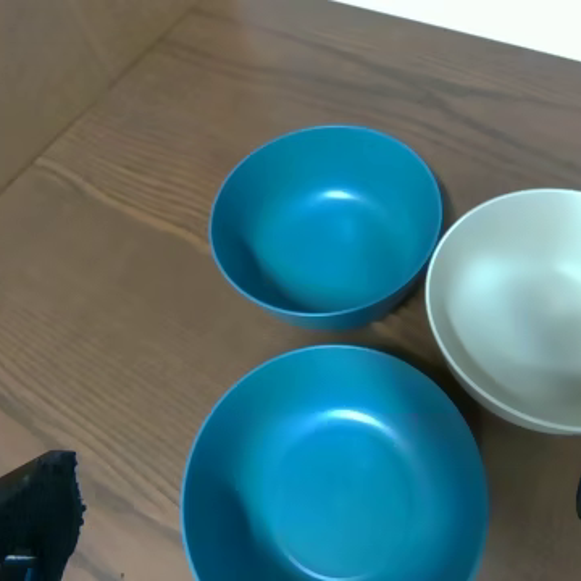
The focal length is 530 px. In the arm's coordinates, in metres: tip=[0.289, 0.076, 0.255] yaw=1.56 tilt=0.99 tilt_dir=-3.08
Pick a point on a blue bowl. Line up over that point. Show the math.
Blue bowl: at (334, 484)
Where the gripper would land: (357, 560)
Gap right in the image ~ -0.013 m
Gap up in the image ~ 0.044 m
Image right, in the arm's axes = (cos(yaw), sin(yaw)) = (cos(1.56), sin(1.56)) = (0.011, 1.000)
Image up, in the arm's axes = (-sin(yaw), cos(yaw)) = (-1.000, 0.011)
Move = gap right * image right + gap up * image up = -0.013 * (0.011, 1.000) + 0.044 * (-1.000, 0.011) = (-0.044, -0.013) m
New position = tip + move = (0.289, 0.076) + (-0.044, -0.013) = (0.245, 0.063) m
Distance to move = sqrt((-0.044)**2 + (-0.013)**2) = 0.046 m
Lined up before the move (within 0.02 m)? 0.046 >= 0.02, so no
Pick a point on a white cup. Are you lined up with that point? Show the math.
White cup: at (570, 300)
Where the gripper would land: (357, 560)
Gap right in the image ~ 0.162 m
Gap up in the image ~ 0.173 m
Image right, in the arm's axes = (cos(yaw), sin(yaw)) = (cos(1.56), sin(1.56)) = (0.011, 1.000)
Image up, in the arm's axes = (-sin(yaw), cos(yaw)) = (-1.000, 0.011)
Move = gap right * image right + gap up * image up = 0.162 * (0.011, 1.000) + 0.173 * (-1.000, 0.011) = (-0.171, 0.164) m
New position = tip + move = (0.289, 0.076) + (-0.171, 0.164) = (0.118, 0.240) m
Distance to move = sqrt((-0.171)**2 + 0.164**2) = 0.237 m
Lined up (within 0.02 m)? 0.237 >= 0.02, so no
